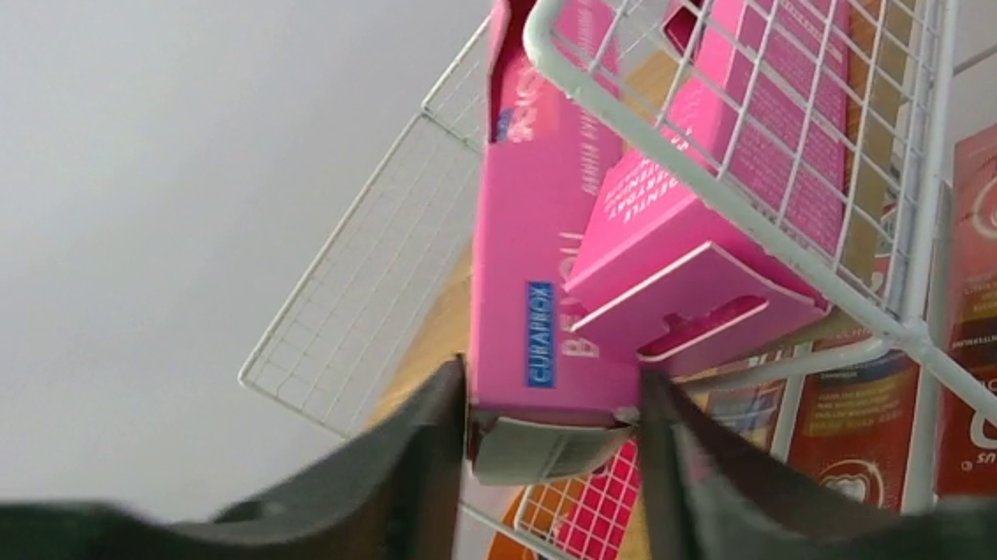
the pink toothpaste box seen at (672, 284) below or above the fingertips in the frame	above
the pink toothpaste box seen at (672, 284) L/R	right
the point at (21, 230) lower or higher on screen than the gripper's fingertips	higher
